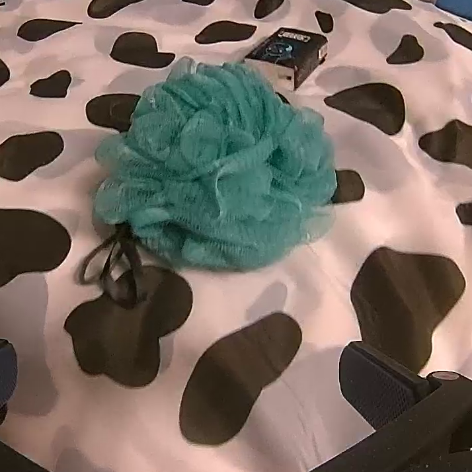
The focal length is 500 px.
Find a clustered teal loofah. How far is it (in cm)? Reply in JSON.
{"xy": [221, 176], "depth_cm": 24.0}
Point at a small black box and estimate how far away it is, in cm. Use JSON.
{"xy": [291, 53], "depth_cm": 40.8}
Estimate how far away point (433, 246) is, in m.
0.282
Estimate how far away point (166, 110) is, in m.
0.256
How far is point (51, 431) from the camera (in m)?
0.251
